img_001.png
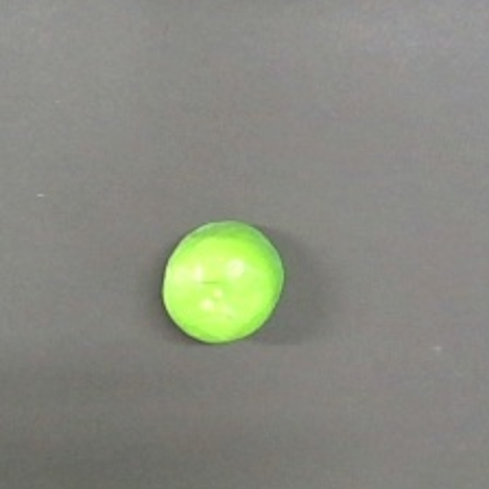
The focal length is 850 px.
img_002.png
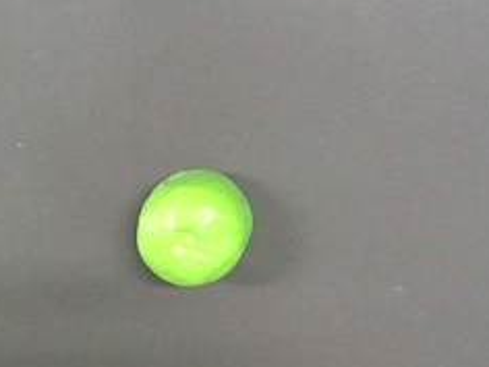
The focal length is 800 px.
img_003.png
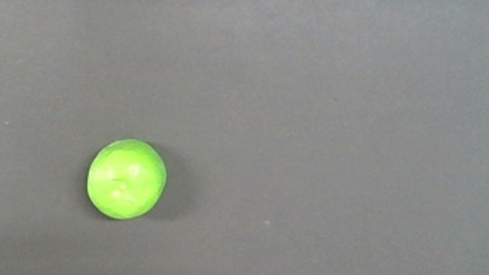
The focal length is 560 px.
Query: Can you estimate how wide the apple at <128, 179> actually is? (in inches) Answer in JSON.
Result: {"value_in": 3.0}
